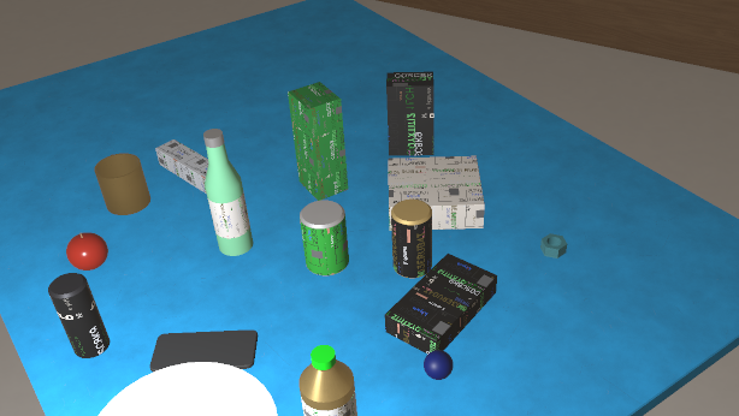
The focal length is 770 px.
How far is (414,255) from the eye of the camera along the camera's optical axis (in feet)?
4.059

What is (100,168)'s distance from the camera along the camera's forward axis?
1446 millimetres

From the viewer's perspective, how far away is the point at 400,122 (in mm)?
1516

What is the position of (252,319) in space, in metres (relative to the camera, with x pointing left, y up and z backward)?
(0.186, -0.177, -1.217)

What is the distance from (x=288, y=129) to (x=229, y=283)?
48.5 centimetres

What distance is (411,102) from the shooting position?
1.489 meters

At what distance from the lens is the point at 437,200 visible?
1352mm

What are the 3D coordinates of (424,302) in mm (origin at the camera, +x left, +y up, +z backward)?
(-84, -145, -1170)

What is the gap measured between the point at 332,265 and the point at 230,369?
0.257 meters

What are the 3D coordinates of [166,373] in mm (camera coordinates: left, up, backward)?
(292, -239, -1109)

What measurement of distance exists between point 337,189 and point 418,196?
0.180 meters

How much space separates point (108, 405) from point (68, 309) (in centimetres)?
15.0

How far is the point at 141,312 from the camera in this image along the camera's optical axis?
124.3cm

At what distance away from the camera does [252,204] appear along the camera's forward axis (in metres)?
1.456

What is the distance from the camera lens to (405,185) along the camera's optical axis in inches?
54.75

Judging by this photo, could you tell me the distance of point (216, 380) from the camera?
110.2cm
